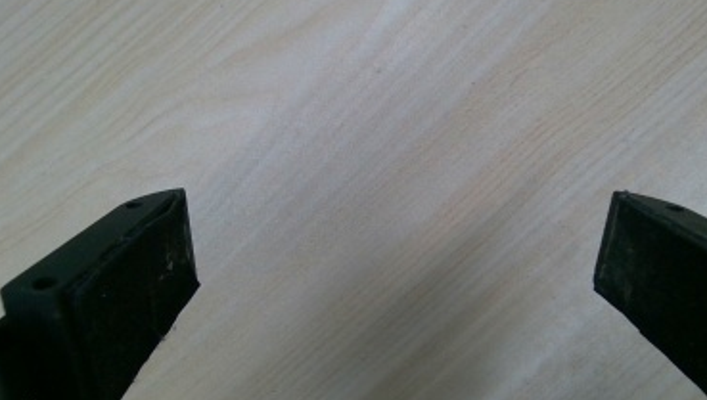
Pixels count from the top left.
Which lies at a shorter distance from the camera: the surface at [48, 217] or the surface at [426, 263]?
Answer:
the surface at [426, 263]
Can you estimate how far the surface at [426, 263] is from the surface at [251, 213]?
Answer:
64 mm
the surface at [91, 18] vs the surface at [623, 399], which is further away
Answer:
the surface at [91, 18]
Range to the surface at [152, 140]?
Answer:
160 mm
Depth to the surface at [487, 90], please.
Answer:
144 mm
